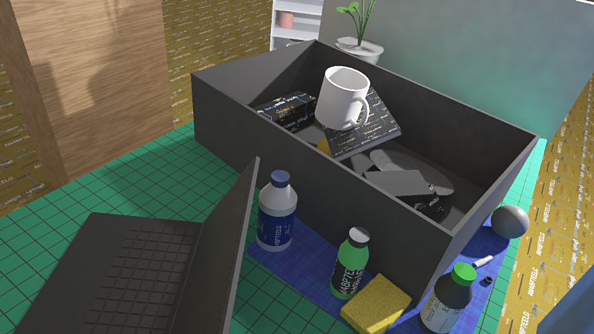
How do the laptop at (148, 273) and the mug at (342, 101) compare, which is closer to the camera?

The laptop

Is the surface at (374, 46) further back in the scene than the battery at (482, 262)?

Yes

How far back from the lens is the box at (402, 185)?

26 inches

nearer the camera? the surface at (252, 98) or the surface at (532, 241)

The surface at (252, 98)

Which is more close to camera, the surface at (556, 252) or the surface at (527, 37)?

The surface at (527, 37)

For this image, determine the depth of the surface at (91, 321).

21 inches

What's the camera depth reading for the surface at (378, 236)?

24 inches

